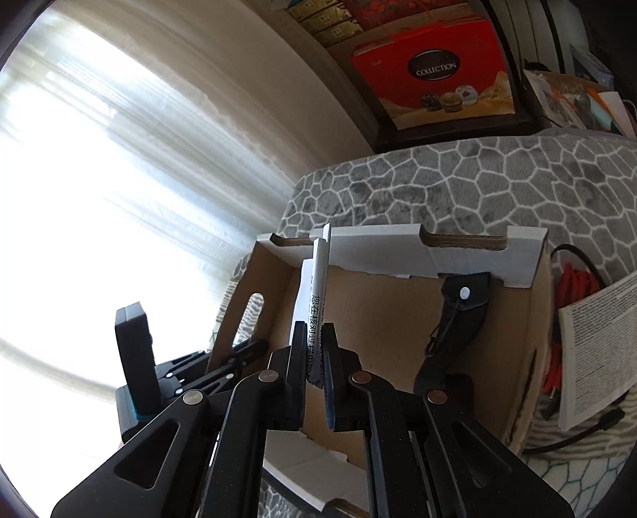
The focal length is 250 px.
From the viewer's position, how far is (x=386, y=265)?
0.632 ft

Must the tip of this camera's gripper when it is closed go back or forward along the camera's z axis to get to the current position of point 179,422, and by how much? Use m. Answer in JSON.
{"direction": "back", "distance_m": 0.078}

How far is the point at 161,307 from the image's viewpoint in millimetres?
428

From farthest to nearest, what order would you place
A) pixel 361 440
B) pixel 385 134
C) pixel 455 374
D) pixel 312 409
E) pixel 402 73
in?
1. pixel 385 134
2. pixel 402 73
3. pixel 312 409
4. pixel 361 440
5. pixel 455 374

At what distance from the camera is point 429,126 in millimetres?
484

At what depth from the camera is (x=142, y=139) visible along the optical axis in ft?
0.922

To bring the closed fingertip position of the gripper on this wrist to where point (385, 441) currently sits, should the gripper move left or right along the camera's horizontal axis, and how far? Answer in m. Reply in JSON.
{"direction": "right", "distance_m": 0.017}

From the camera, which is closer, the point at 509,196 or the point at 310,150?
the point at 509,196

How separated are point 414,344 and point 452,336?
34 millimetres

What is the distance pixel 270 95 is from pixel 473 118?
0.459 m

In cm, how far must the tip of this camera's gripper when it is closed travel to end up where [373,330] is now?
8.0

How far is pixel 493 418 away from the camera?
4.05 inches

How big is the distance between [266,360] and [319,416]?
0.309ft

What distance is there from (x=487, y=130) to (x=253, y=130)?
1.625 feet

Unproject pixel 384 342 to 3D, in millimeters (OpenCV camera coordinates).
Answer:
(57, 61, 180)

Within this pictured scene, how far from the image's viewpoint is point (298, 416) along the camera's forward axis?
6.7 cm

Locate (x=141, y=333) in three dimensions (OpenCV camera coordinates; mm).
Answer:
(-126, 50, 144)

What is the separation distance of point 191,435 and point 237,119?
0.356m

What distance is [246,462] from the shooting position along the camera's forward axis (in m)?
0.042

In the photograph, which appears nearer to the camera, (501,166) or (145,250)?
(501,166)

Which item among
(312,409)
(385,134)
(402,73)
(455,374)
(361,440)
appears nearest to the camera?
(455,374)

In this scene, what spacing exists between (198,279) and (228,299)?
0.088m

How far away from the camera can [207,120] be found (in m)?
0.285

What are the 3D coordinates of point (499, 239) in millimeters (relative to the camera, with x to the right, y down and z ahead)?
(103, -14, 106)

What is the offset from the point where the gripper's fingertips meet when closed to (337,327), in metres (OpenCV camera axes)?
(0.021, 0.020, 0.086)

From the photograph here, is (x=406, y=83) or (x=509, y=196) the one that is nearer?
(x=509, y=196)

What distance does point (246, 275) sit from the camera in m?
0.244
